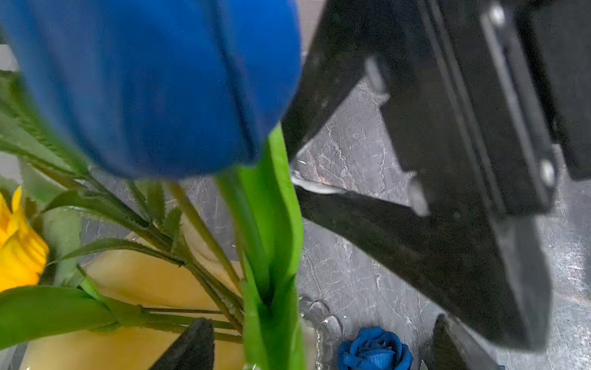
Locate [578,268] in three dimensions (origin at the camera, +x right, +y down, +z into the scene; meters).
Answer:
(0.258, 0.071, 0.276)

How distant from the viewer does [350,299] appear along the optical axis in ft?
1.120

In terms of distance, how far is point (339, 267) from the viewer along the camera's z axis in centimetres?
35.6

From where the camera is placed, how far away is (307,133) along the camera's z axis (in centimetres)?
8.2

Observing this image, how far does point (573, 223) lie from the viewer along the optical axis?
28.6 centimetres

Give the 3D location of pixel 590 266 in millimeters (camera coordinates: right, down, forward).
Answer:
(267, 68, 273)

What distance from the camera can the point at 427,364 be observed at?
11.17 inches

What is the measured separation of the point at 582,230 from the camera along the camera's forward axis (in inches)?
11.11

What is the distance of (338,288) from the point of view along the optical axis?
350 mm

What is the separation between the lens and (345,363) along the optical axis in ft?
0.946
